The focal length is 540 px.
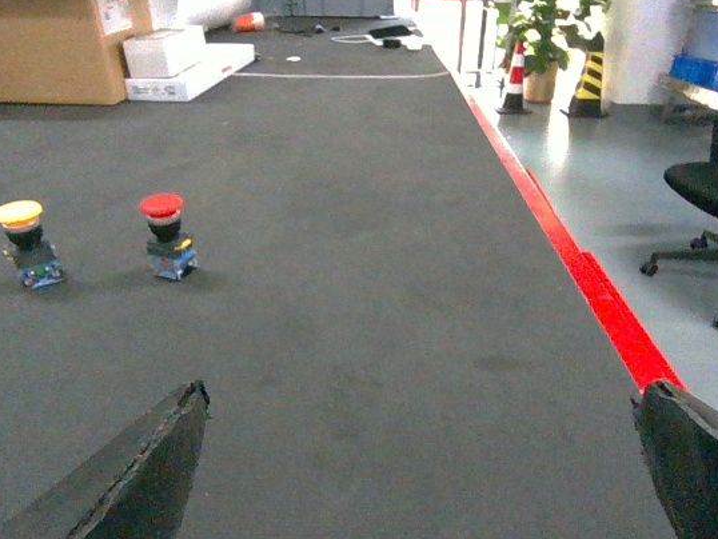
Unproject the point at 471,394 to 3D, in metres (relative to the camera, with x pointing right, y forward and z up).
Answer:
(0.084, 0.395, -0.093)

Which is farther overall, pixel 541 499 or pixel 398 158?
pixel 398 158

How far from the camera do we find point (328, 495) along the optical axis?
32.1 centimetres

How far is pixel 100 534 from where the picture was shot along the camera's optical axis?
6.8 cm

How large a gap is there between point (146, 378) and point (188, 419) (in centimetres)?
34.9

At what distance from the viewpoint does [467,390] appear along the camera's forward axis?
1.306ft

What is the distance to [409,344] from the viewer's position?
446 millimetres

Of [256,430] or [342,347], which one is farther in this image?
[342,347]

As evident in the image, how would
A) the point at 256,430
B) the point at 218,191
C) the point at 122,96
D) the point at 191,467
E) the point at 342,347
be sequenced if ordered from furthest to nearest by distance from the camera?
1. the point at 122,96
2. the point at 218,191
3. the point at 342,347
4. the point at 256,430
5. the point at 191,467

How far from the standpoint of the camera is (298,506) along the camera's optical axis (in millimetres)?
314

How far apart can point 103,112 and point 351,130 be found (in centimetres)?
52.1

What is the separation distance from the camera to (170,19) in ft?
5.55

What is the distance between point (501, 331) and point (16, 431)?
1.222 ft

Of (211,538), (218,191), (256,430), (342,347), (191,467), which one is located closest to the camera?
(191,467)

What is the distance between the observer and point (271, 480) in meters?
0.33

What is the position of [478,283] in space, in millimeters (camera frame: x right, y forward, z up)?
(120, 535, -14)

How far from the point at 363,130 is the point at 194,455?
3.142 feet

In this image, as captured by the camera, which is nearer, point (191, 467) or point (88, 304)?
point (191, 467)

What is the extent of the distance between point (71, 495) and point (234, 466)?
11.35 inches

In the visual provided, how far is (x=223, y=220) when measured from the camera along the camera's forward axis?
2.163 ft

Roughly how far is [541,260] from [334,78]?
39.49 inches

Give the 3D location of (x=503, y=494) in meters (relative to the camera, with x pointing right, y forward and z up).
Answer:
(0.088, 0.321, -0.137)

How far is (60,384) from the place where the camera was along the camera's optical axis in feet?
1.32
